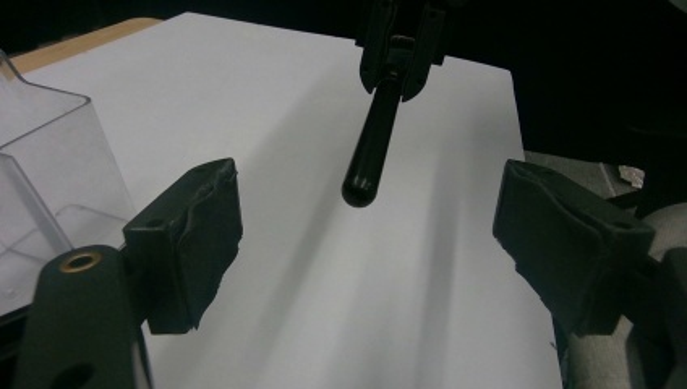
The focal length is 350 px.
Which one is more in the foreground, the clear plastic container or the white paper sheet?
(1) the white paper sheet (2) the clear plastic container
2
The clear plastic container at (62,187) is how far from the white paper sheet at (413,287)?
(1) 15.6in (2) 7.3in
2
